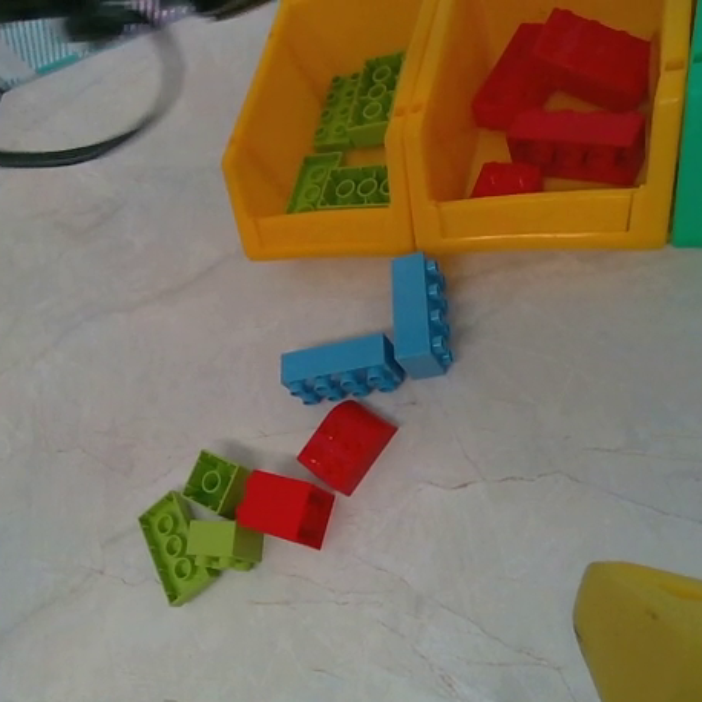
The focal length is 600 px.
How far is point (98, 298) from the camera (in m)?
0.525
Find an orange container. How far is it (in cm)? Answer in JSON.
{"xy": [321, 39], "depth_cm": 42.6}
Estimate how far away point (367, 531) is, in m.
0.323
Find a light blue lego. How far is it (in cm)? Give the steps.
Location: (334, 371)
Edges: (282, 384), (394, 359)
Size in the image = √((394 - 282)² + (384 - 359)²) = 115 px
Actual size ≈ 6.6 cm
Distance = focal length · actual size / size in the image = 600 · 6.6 / 115 = 34.4 cm
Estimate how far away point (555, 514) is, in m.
0.280
